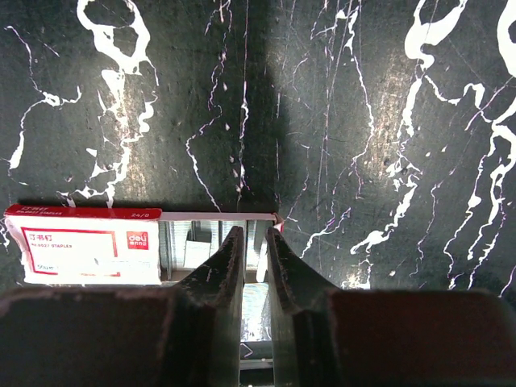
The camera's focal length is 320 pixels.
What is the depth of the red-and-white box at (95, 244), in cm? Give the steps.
Physical size ~ 6.5 cm
Edge pixels: (17, 244), (158, 245)
Size in pixels = sqrt((158 - 17)**2 + (245 - 244)**2) = 141 px
Depth = focal length * physical size / size in pixels = 320 * 6.5 / 141 = 14.8 cm
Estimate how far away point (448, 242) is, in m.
0.182
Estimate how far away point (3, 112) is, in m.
0.131
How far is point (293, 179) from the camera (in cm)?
15.6
